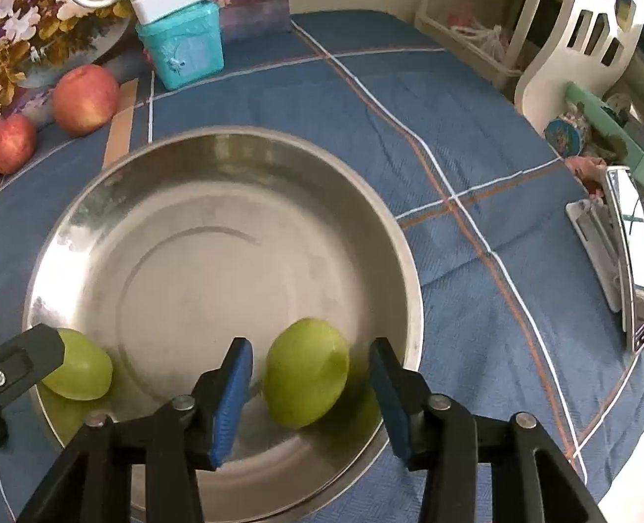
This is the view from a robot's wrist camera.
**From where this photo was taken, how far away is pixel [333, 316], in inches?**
6.4 inches

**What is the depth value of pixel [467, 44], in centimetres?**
33.5 centimetres

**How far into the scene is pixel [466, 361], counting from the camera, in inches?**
6.1 inches

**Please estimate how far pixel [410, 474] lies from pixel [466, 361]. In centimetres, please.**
7.1 centimetres

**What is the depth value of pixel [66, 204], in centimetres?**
18.0 centimetres

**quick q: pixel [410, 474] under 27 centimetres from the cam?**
Yes

